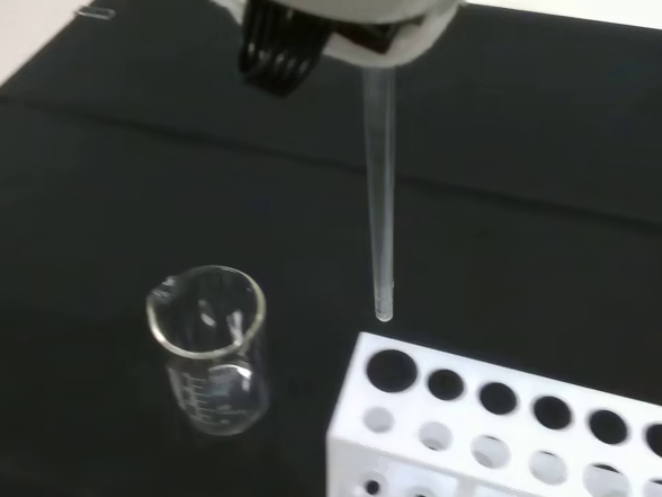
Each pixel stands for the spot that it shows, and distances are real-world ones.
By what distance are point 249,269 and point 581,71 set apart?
448 mm

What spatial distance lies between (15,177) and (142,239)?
0.152 m

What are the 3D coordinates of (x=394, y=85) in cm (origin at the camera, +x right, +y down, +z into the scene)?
(6.9, -17.7, 74.3)

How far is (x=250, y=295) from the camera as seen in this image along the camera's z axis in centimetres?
42.6

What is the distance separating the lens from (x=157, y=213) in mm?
605

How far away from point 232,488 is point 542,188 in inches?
14.96

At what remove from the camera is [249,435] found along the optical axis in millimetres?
461

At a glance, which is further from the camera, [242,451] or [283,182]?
[283,182]

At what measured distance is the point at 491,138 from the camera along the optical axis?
2.231 feet

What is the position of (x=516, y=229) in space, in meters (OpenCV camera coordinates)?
(0.159, -0.017, 0.594)

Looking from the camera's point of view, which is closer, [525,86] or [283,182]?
[283,182]

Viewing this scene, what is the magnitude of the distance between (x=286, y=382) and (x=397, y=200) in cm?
21.1

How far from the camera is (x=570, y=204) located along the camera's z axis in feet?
2.022

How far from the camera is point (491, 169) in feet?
2.126

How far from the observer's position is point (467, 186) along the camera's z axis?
0.632m

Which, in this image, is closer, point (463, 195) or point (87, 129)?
point (463, 195)

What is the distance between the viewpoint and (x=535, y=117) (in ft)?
2.308
